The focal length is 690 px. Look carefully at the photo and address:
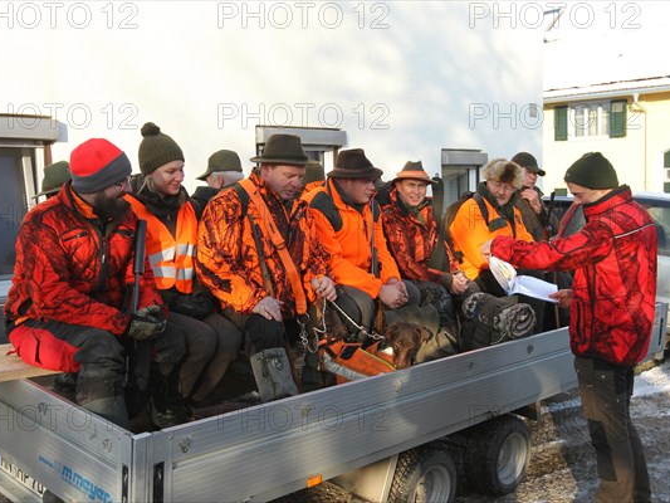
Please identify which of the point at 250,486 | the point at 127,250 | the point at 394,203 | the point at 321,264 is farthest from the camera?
the point at 394,203

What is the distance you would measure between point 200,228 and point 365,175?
120cm

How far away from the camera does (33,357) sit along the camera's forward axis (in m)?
3.08

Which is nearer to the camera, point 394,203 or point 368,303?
point 368,303

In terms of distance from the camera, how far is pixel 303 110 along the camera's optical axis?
8261mm

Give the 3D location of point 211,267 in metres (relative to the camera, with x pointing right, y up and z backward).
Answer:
(-0.66, -0.08, -3.70)

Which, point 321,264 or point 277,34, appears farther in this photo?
point 277,34

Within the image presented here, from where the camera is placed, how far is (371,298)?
168 inches

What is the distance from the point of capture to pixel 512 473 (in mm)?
4487

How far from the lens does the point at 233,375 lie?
13.5ft

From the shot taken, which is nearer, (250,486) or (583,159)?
(250,486)

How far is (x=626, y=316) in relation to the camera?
3.60 m

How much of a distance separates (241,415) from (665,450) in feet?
12.9

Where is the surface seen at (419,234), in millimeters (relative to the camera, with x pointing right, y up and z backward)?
(633, 128, -5179)

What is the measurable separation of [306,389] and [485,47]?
8.53 meters

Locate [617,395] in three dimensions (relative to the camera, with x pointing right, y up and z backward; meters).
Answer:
(1.50, -0.76, -3.65)

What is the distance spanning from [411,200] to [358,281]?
1041mm

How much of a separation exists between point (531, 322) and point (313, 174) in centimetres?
229

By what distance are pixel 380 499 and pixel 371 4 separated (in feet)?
23.4

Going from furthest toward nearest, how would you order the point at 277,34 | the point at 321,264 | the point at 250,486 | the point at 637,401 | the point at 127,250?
1. the point at 277,34
2. the point at 637,401
3. the point at 321,264
4. the point at 127,250
5. the point at 250,486

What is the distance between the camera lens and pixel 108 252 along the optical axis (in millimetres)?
3372

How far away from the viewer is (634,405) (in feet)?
20.6

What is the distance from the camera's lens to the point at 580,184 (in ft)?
12.2
